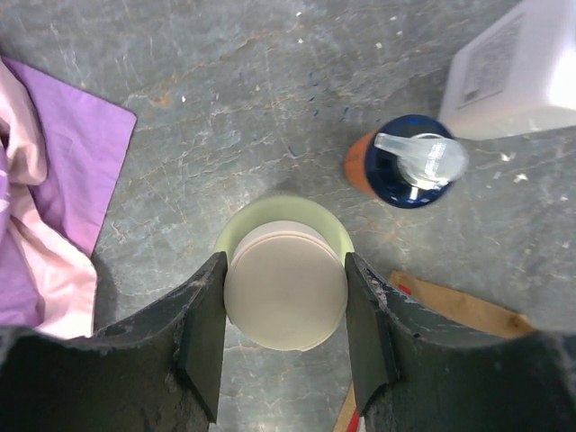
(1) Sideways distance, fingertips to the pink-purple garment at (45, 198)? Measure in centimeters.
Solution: For the pink-purple garment at (45, 198): 24.7 cm to the left.
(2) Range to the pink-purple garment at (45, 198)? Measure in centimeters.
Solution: Approximately 35.0 cm.
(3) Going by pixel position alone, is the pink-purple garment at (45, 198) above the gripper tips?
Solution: Yes.
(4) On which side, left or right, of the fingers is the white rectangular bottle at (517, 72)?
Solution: Hmm, right.
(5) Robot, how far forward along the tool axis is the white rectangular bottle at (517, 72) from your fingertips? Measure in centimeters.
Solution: 10.9 cm more.
